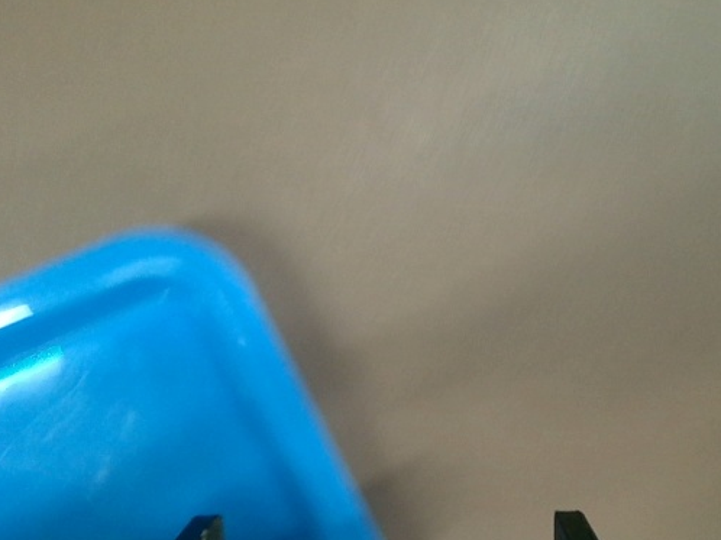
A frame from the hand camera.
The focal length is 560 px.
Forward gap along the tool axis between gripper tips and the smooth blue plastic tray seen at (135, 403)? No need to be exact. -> 7cm
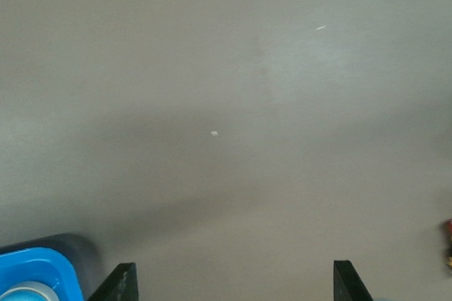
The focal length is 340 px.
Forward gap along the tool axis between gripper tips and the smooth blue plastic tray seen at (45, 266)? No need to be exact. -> 20cm
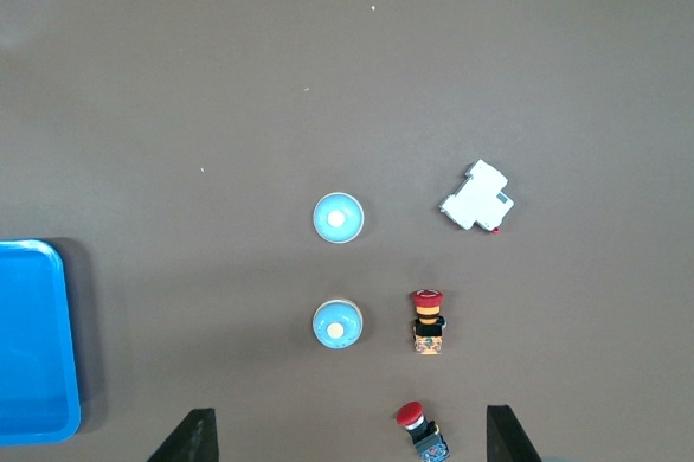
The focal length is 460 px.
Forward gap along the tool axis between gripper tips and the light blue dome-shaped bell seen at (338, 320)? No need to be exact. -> 40cm
